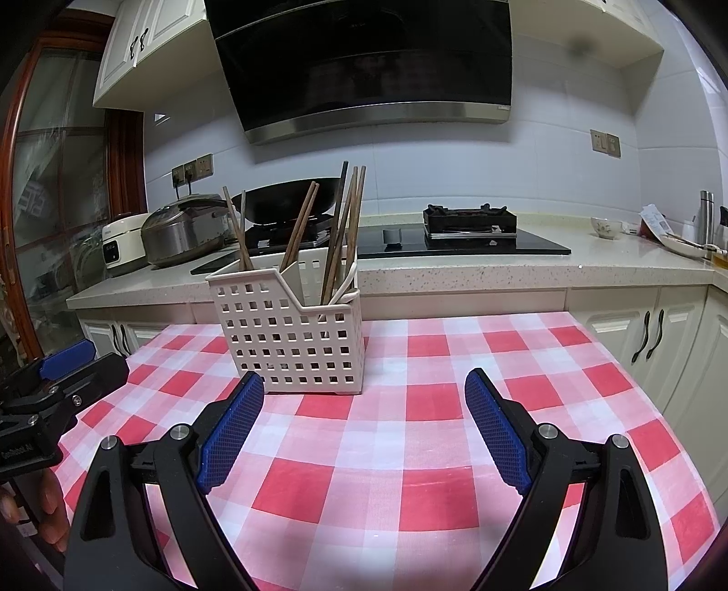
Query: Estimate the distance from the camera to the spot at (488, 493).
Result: It's about 159 mm away.
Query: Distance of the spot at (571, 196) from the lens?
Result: Approximately 816 mm.
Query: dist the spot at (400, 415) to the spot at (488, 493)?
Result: Looks like 119 mm.
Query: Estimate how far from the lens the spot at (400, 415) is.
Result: The spot at (400, 415) sits about 258 mm away.
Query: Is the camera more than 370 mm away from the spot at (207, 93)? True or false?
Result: true
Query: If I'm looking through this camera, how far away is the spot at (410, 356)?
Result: The depth is 357 mm.
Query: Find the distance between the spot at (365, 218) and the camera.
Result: The camera is 962 mm from the spot at (365, 218).
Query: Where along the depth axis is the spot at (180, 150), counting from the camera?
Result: About 945 mm.
